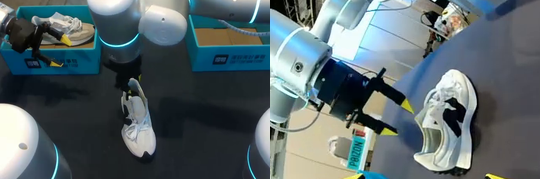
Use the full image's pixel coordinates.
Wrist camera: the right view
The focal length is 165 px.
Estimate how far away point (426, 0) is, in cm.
255.9
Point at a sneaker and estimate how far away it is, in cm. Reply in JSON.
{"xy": [446, 124], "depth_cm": 36.1}
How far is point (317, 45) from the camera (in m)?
0.211
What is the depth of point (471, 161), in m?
0.365
